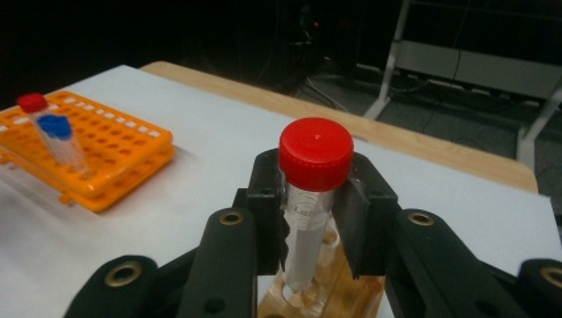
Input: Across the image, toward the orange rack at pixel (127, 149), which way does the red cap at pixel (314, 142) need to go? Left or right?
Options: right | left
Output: left
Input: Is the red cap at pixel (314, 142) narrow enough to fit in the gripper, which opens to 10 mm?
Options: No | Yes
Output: No
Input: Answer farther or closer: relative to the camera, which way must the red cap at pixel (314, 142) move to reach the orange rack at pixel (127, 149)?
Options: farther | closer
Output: farther
